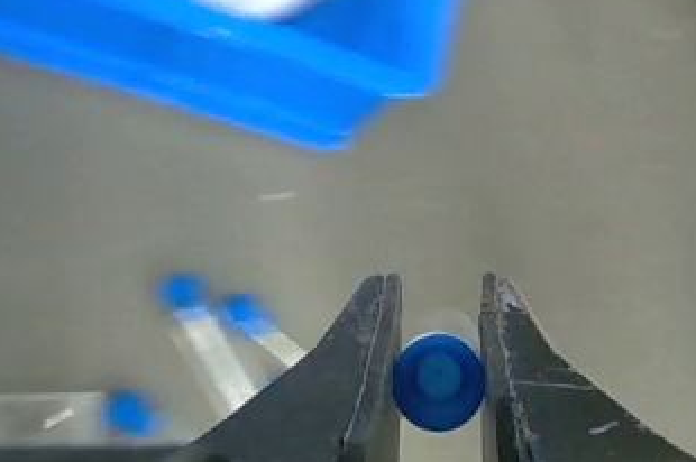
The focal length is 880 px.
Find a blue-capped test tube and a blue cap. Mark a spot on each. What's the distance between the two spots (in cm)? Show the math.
Blue-capped test tube: pixel (248, 315), depth ≈ 33.7 cm
Blue cap: pixel (436, 371), depth ≈ 11.6 cm
Offset across the image ≈ 7.6 cm
Depth offset = 33.7 − 11.6 = 22.1 cm
Distance = √(offset across the image² + depth offset²) = √(7.6² + 22.1²) = 23.4 cm
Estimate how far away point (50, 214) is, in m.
0.32
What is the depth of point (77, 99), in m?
0.34
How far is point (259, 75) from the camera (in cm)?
31.8
